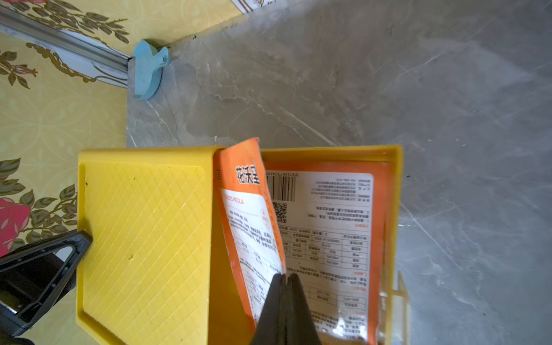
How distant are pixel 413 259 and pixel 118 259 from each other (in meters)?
0.347

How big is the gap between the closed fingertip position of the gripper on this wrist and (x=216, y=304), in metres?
0.069

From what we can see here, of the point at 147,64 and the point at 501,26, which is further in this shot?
the point at 147,64

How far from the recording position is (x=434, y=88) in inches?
10.04

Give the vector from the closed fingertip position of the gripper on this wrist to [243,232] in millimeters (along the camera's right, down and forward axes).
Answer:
(-24, -16, 26)

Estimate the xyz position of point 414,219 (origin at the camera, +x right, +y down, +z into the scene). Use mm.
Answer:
(183, 58, 264)

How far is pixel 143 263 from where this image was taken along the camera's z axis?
16.6 cm

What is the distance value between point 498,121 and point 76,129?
0.887m

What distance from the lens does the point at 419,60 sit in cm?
26.3

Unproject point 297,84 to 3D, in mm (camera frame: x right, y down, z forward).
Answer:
(30, -145, 342)

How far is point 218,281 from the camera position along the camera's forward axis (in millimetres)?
134

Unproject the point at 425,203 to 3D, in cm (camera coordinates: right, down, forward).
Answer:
(19.3, 3.7, 25.9)

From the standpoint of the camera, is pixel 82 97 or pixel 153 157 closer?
pixel 153 157

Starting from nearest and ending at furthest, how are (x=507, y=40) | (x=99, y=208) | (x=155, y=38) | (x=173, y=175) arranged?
(x=173, y=175) → (x=99, y=208) → (x=507, y=40) → (x=155, y=38)

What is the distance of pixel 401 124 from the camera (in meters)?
0.272

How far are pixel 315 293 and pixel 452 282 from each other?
0.210 meters

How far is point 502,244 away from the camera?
22.6 centimetres

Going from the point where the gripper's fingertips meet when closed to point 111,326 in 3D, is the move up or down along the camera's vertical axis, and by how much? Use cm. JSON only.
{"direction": "down", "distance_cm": 8.9}

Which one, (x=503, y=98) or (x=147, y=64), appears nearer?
(x=503, y=98)

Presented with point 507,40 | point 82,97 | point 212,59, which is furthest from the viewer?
point 82,97

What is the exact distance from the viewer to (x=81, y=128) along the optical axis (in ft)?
1.804

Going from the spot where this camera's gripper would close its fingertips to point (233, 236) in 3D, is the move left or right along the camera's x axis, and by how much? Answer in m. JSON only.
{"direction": "left", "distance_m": 0.033}

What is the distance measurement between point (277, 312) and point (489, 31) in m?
0.363

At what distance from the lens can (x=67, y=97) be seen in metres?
0.523

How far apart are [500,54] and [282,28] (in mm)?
308

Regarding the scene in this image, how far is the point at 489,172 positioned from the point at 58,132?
0.888 meters

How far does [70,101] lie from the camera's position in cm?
52.8
